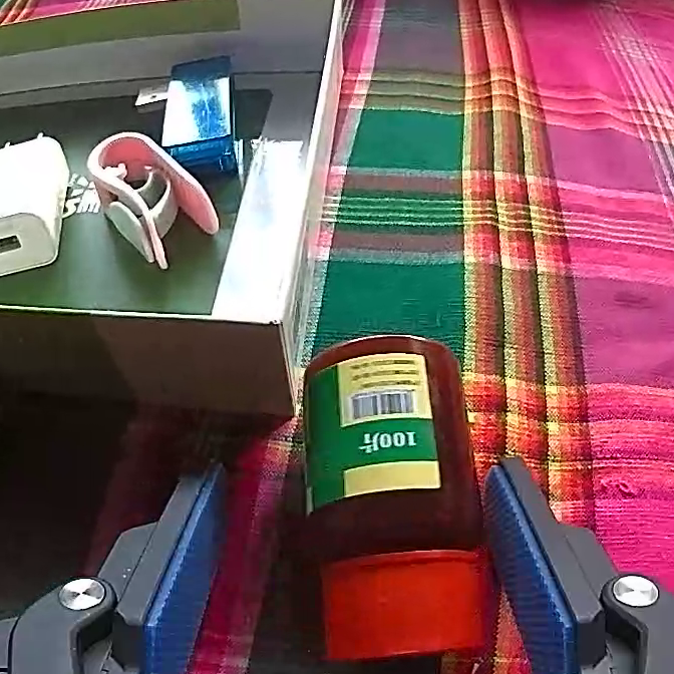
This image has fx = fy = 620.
- Guess how far the brown pill bottle at 391,539 is from the lens.
[A] 10 cm
[B] 18 cm
- [A] 10 cm
- The brown pill bottle at 391,539 width? Round it.
- 3 cm.
